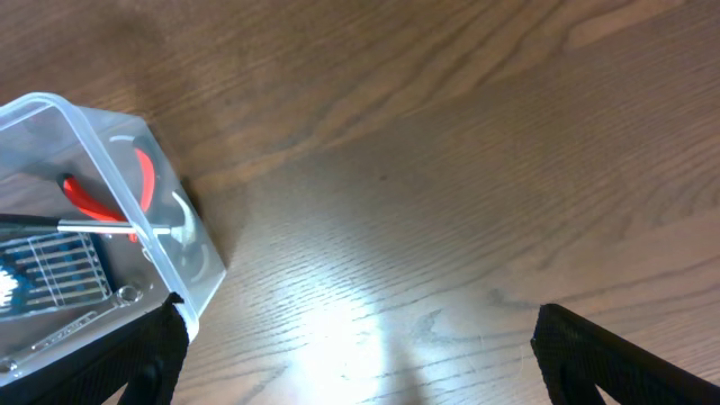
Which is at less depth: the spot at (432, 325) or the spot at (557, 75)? The spot at (557, 75)
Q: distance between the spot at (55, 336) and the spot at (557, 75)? 52 cm
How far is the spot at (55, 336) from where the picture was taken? 35 cm
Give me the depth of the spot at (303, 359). 36 cm
